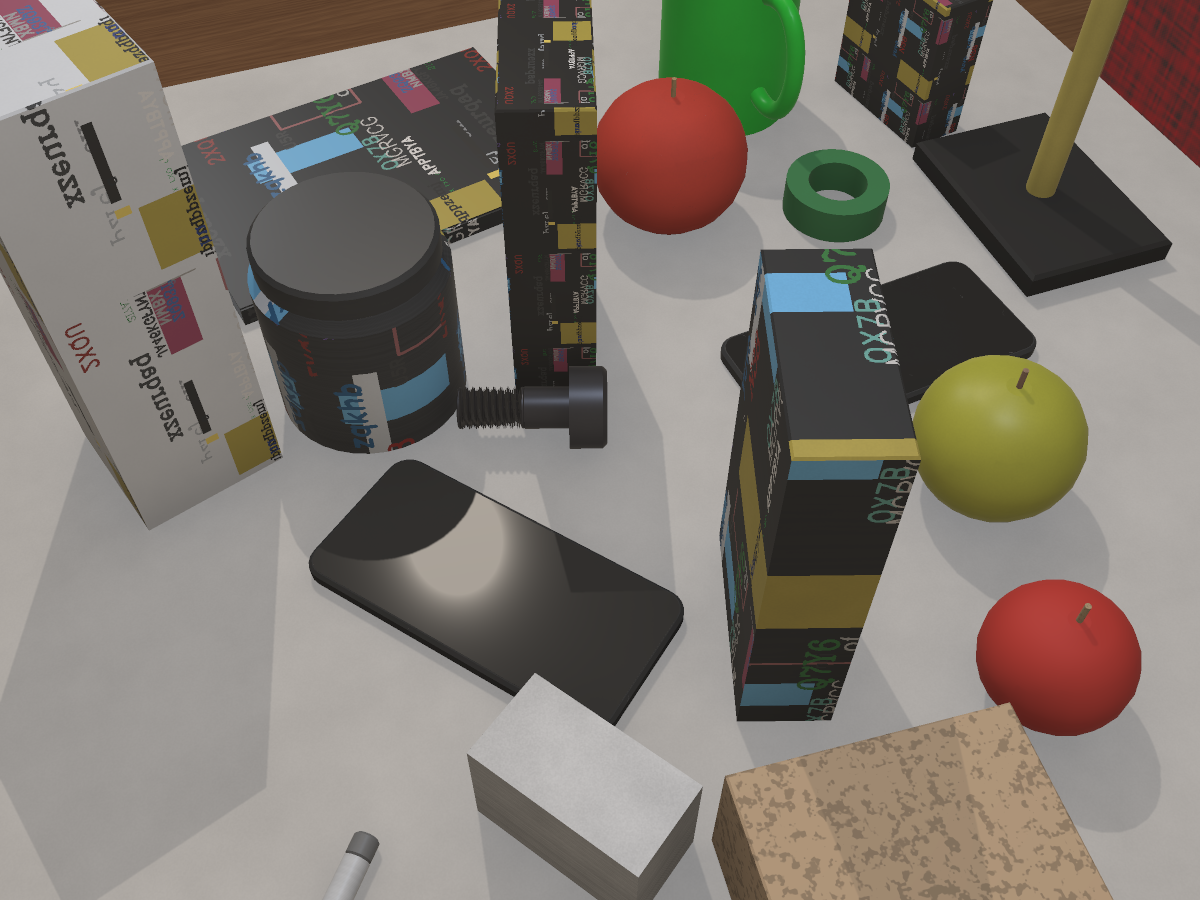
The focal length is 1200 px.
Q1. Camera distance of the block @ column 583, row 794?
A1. ~15.9 inches

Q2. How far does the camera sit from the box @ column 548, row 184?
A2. ~18.7 inches

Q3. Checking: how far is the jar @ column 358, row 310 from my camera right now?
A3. ~19.2 inches

